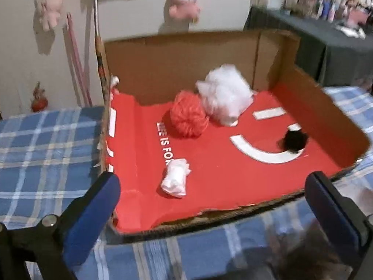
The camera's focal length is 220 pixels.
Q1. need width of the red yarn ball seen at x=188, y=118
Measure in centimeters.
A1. Around 5.7 centimeters, I'd say.

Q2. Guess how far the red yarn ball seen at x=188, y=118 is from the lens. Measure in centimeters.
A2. I'd estimate 34.2 centimeters.

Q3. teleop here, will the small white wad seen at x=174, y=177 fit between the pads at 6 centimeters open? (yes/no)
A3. yes

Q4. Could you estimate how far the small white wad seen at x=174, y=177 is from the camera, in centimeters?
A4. About 27.0 centimeters.

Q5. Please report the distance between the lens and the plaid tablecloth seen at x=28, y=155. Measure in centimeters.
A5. 28.9 centimeters from the camera.

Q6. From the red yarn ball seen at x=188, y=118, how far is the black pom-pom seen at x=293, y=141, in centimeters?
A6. Around 16.9 centimeters.

